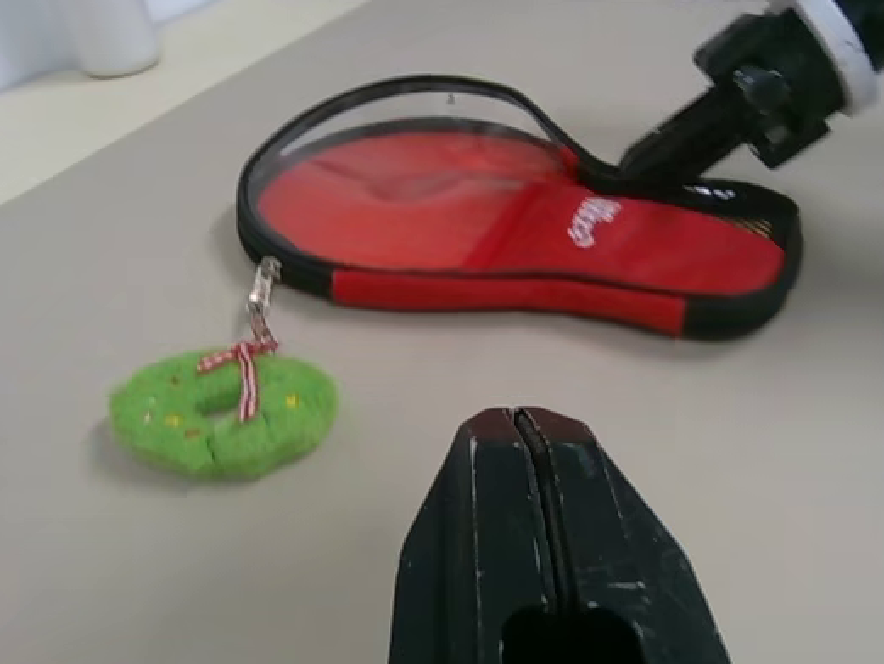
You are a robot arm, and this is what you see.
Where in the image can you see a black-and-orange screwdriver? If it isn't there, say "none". none
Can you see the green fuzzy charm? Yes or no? yes
